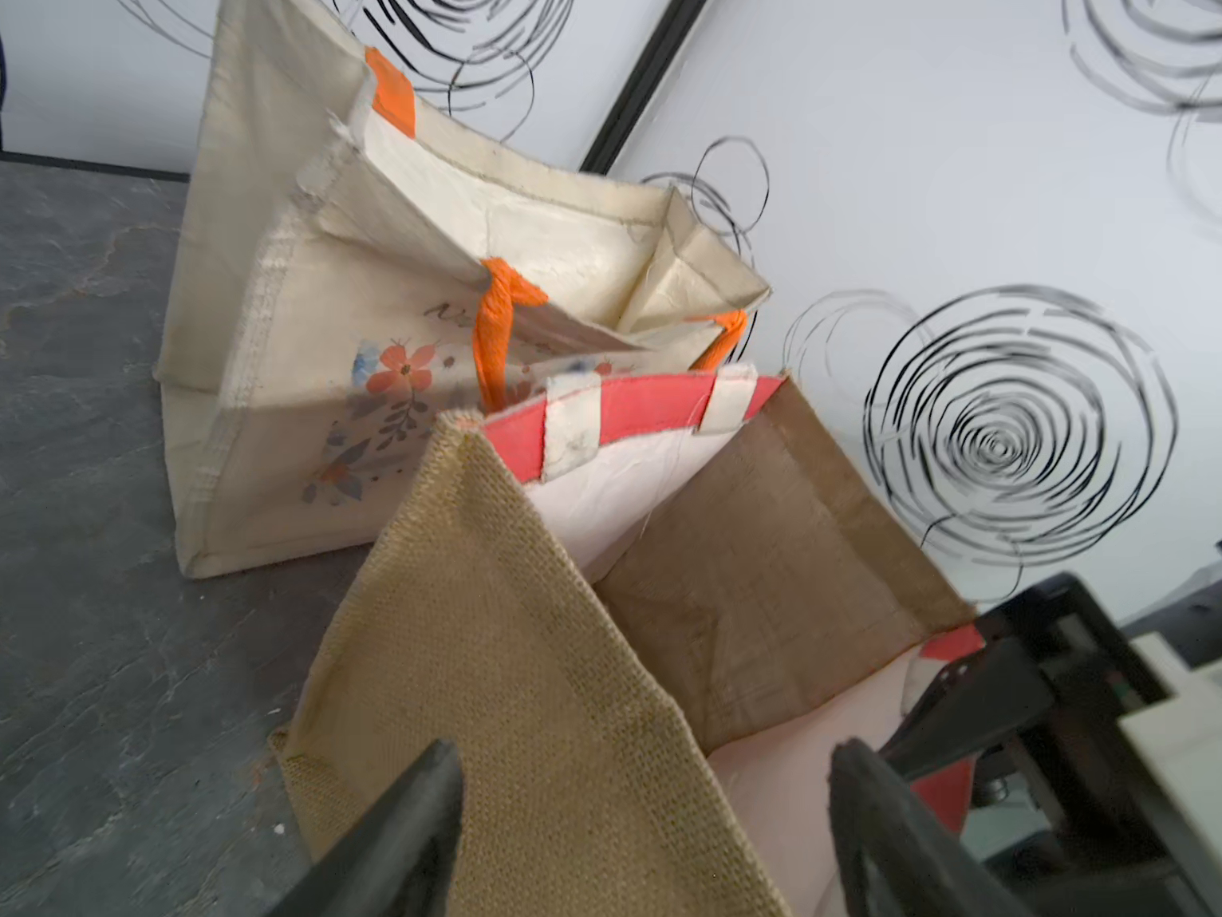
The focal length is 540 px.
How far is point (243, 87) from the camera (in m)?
0.243
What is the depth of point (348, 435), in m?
0.314
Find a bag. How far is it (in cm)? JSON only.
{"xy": [376, 235], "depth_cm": 20.9}
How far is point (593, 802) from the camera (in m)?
0.144
